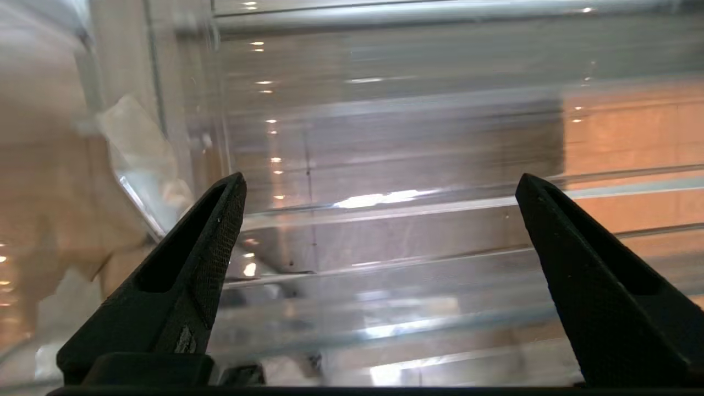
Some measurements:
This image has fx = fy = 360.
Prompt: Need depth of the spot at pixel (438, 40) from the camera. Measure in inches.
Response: That's 11.3 in.

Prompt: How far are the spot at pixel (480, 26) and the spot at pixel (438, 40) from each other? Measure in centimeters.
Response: Somewhere around 3.5 cm.

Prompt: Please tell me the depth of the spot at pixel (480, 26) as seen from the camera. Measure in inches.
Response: Its depth is about 11.2 in.

